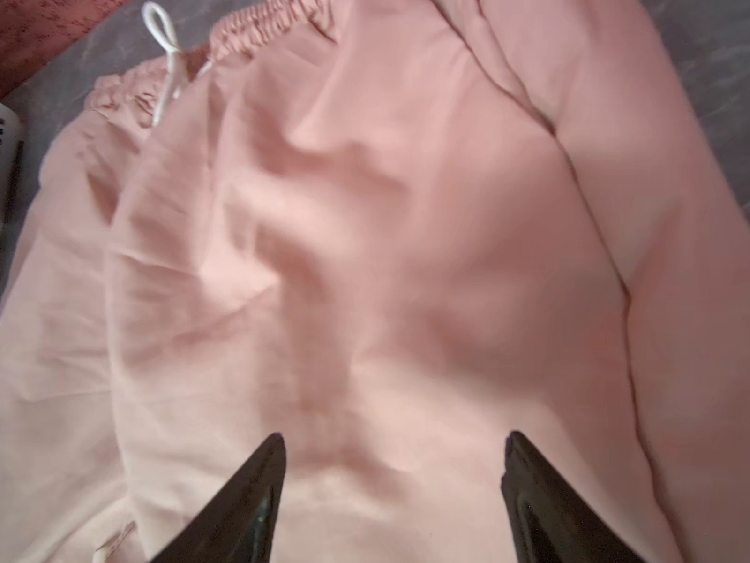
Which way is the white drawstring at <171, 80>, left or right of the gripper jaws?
Confirmed: left.
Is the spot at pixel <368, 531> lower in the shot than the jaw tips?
Yes.
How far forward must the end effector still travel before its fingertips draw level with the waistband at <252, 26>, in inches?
7.3 in from the fingertips.
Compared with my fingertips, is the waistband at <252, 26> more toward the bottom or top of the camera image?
The waistband at <252, 26> is closer to the top edge than the fingertips.
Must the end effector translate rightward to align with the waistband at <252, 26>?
No.
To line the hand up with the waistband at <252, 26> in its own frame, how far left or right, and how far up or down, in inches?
Go 3.3 in left and 5.0 in up.
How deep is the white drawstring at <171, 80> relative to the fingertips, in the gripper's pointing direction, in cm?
Around 18.3 cm forward.
